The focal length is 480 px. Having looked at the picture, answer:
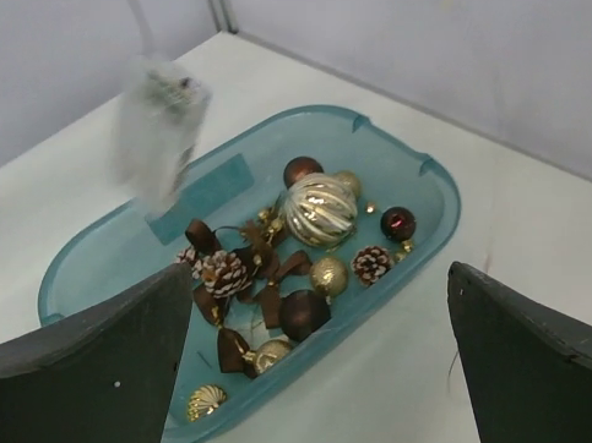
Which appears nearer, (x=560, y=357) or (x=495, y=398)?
(x=560, y=357)

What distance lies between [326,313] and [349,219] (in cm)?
10.1

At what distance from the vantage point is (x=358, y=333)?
1.462 feet

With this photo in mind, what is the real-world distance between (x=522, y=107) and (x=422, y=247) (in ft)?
0.862

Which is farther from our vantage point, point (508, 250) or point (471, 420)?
point (508, 250)

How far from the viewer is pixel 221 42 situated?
2.754 ft

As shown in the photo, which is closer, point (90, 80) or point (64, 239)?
point (64, 239)

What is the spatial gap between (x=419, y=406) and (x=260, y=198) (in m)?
0.284

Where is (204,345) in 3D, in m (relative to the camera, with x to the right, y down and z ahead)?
(-0.087, 0.118, 0.462)

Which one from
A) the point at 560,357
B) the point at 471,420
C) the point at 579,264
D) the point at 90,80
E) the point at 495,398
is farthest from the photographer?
the point at 90,80

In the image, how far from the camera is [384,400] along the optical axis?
15.79 inches

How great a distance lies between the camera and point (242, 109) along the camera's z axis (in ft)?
2.297

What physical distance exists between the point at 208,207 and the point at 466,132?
12.92 inches

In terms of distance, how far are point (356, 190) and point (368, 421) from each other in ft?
0.793

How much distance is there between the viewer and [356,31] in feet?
2.157

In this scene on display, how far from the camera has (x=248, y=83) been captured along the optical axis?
0.741 metres

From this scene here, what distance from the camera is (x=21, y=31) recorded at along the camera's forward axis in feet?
2.226

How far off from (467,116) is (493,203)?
0.150 meters

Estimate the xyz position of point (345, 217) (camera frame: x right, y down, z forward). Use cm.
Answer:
(4.9, -0.4, 47.2)

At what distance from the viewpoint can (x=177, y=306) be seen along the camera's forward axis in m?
0.137

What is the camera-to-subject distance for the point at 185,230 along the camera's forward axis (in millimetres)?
479

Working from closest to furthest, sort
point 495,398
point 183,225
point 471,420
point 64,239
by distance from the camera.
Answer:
point 495,398 → point 471,420 → point 183,225 → point 64,239

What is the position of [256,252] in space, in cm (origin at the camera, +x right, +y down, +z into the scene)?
(-4.0, 3.2, 49.5)
